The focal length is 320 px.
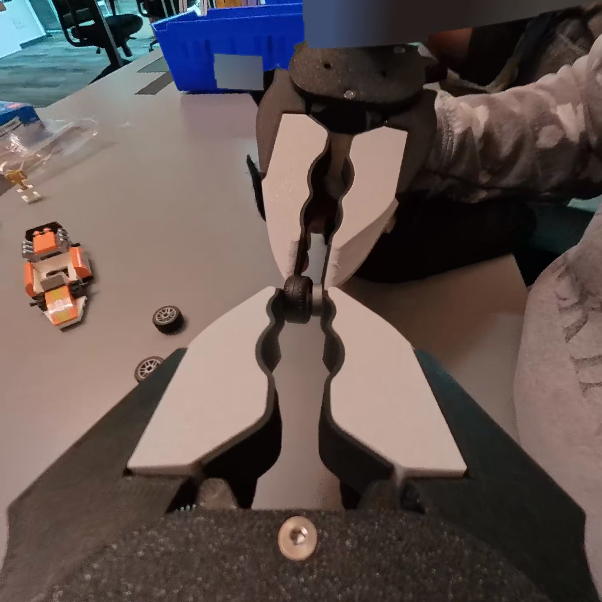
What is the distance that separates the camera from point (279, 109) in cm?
17.4

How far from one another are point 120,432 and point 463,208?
0.315m

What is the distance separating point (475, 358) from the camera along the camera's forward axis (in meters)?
0.212

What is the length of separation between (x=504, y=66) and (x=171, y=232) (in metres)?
0.814

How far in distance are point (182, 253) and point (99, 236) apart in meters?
0.101

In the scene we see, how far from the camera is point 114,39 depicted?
9.182ft

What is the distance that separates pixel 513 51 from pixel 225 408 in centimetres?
95.2

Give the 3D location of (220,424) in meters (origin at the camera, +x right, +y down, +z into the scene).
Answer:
(-0.018, 0.027, 0.070)

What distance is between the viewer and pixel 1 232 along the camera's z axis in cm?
34.9

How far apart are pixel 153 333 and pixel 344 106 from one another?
198 mm

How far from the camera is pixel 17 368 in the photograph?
0.229m

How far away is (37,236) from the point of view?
295 mm

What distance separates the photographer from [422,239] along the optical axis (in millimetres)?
266

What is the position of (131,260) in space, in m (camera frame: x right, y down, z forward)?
(-0.158, -0.037, 0.303)

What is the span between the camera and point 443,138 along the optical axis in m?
0.263

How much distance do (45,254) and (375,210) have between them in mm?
290

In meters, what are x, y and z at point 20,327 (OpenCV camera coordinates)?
(-0.222, 0.021, 0.255)

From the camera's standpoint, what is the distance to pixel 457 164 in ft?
0.903
